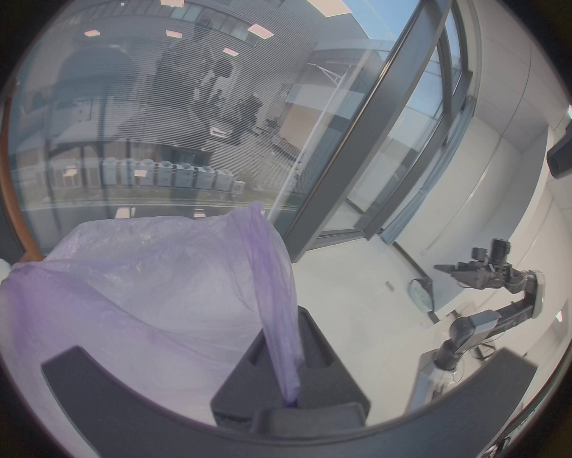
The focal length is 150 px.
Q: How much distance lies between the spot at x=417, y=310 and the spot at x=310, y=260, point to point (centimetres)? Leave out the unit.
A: 142.3
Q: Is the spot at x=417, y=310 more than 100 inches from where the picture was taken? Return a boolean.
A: false
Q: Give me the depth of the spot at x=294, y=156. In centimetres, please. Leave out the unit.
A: 62.0
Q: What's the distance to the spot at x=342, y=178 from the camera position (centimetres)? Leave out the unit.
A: 68.3
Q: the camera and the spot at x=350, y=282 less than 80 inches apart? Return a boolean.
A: true
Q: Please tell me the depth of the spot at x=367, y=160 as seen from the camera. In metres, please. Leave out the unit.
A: 0.622
